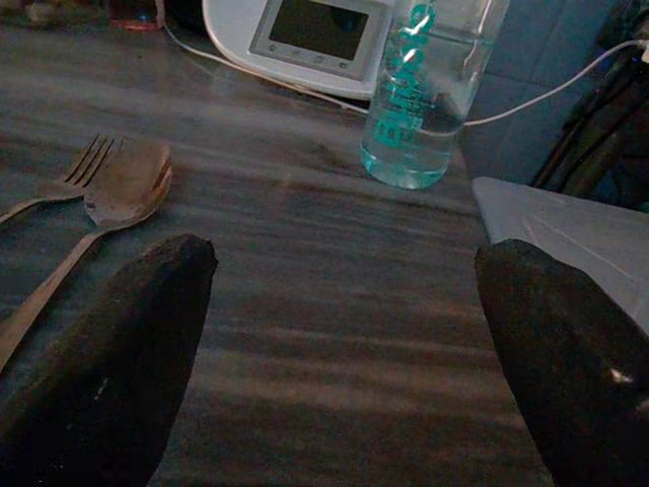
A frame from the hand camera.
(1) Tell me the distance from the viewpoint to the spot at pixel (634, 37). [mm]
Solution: 467
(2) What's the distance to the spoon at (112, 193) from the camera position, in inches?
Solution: 7.9
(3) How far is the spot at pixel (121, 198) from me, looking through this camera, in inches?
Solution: 7.9
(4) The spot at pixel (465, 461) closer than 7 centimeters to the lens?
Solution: no
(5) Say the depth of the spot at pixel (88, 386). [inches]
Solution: 2.1
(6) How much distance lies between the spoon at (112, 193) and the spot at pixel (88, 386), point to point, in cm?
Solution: 17.1
